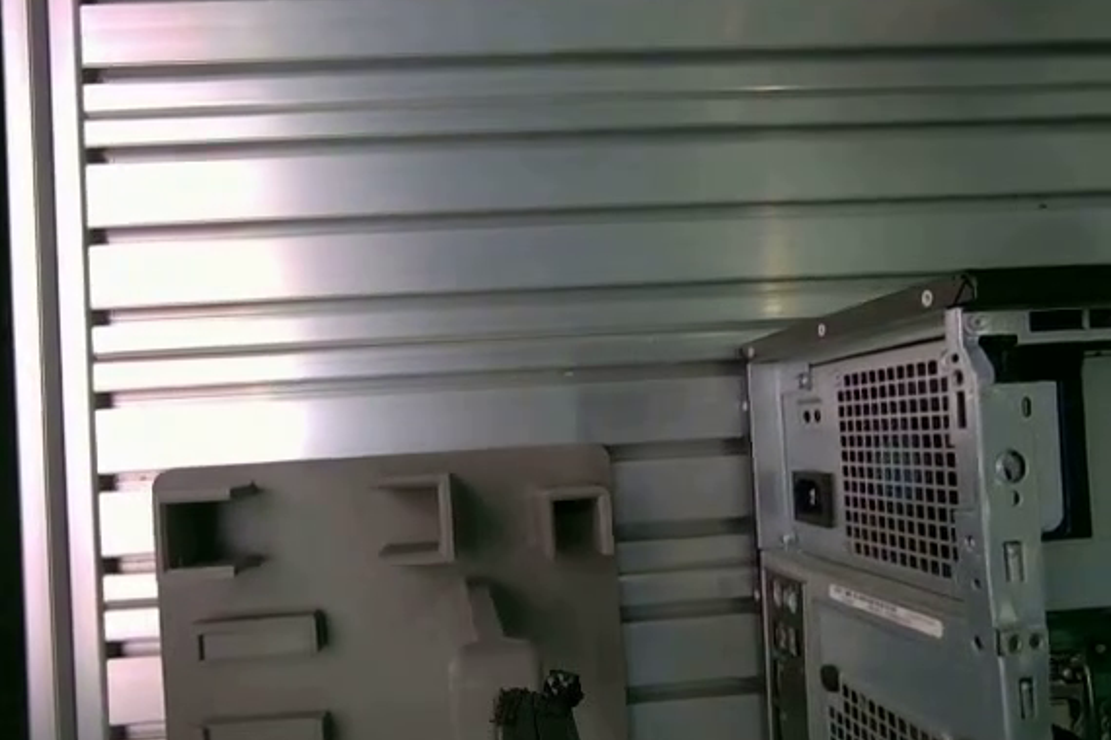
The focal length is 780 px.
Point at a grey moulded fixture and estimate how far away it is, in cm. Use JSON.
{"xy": [379, 618], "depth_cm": 36.4}
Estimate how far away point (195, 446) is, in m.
0.370
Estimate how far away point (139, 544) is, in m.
0.367
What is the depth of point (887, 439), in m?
0.288
